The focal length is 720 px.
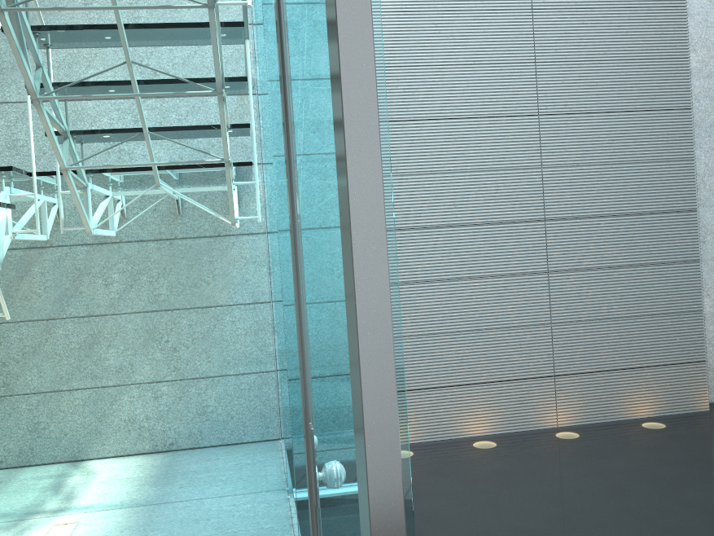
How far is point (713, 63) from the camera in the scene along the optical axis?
15.1 ft

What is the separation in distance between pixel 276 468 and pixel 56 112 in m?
2.01

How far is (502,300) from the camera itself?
4.24 meters

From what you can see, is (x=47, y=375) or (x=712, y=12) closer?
(x=47, y=375)

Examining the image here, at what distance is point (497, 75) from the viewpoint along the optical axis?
4.20 m

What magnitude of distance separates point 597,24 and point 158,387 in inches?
132

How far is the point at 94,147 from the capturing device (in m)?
4.05

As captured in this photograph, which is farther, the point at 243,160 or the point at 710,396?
the point at 710,396

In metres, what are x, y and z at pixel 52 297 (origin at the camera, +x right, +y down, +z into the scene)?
(-1.70, 0.17, 4.04)

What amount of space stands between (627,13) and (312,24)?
4.10m

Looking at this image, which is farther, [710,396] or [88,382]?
[710,396]

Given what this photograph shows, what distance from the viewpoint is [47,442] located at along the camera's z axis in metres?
4.06

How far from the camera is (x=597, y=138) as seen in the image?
4.30 meters

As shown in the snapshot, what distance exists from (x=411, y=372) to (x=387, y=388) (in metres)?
3.66

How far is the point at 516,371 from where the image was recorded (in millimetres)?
4261

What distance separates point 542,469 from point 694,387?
4.78 feet

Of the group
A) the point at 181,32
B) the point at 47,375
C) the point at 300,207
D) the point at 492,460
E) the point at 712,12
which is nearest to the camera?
the point at 300,207

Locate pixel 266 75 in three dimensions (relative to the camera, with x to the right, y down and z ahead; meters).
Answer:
(-0.29, -0.63, 2.35)

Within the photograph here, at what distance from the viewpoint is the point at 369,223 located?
557 millimetres

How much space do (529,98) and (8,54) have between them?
295 centimetres

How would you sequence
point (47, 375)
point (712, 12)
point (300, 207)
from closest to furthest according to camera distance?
point (300, 207) < point (47, 375) < point (712, 12)

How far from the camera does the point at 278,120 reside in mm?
1797

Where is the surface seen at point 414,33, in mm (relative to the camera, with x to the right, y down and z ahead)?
(333, -1347, 4128)
